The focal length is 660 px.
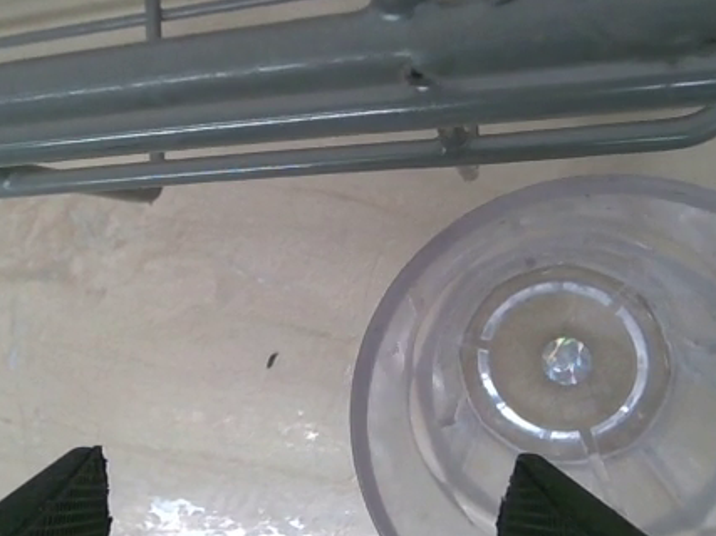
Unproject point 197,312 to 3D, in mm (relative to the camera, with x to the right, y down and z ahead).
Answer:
(-55, 15, 221)

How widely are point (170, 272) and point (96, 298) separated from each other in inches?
1.22

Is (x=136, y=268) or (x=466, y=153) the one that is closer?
(x=466, y=153)

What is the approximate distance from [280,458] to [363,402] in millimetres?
34

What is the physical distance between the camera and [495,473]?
0.657ft

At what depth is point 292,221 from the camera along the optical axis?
21.4 cm

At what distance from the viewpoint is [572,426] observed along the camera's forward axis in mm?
196

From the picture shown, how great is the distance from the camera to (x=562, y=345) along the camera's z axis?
197 mm

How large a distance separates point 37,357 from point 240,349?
81 millimetres

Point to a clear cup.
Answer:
(591, 371)

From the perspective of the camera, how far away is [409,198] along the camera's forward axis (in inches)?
8.10

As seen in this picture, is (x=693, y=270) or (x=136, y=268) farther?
(x=136, y=268)

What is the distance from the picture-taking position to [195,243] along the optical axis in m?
0.221

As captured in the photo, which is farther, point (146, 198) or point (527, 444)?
point (146, 198)

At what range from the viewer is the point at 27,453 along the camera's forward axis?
23.6 centimetres

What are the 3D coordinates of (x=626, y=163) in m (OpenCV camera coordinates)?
(0.075, -0.030, 0.193)

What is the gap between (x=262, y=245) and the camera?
216 millimetres

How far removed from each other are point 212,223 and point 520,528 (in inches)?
6.16
